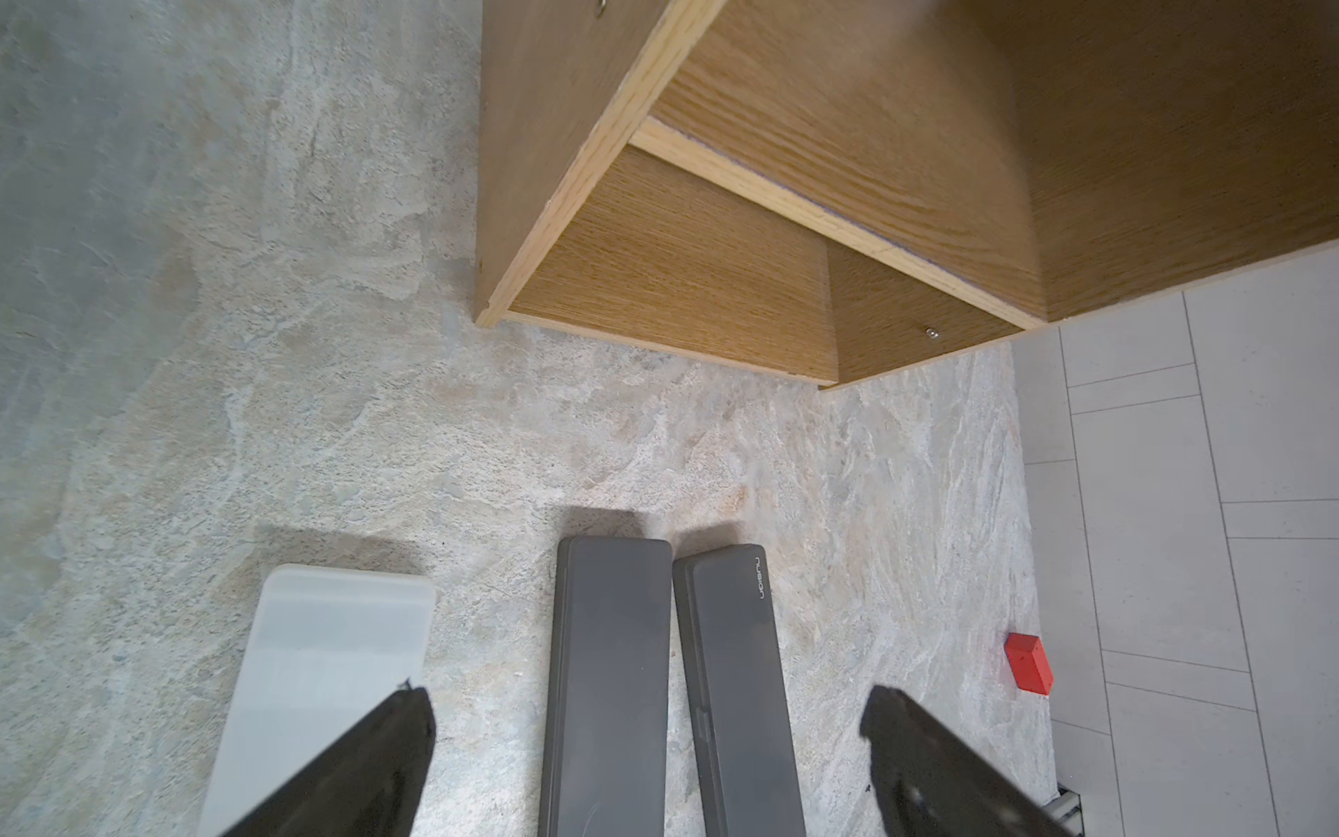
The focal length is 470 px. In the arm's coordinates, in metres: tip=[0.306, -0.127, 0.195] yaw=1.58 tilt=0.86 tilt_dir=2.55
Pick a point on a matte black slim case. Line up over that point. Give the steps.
Matte black slim case: pixel (722, 591)
Spot straight below the gripper: (460, 598)
Gap right in the image ≈ 0.158 m
Gap up in the image ≈ -0.003 m
Image right, in the arm's axes = (cos(yaw), sin(yaw)) = (cos(1.58), sin(1.58)) = (-0.009, 1.000)
Image up, in the arm's axes = (-sin(yaw), cos(yaw)) = (-1.000, -0.009)
Move = gap right * image right + gap up * image up = 0.158 * (-0.009, 1.000) + (-0.003) * (-1.000, -0.009) = (0.002, 0.158) m
Goal = tip + move = (0.306, -0.127) + (0.002, 0.158) = (0.308, 0.031) m
Distance to move = sqrt(0.002^2 + 0.158^2) = 0.158 m
Lined up before moving (within 0.02 m)? 0.158 >= 0.02, so no
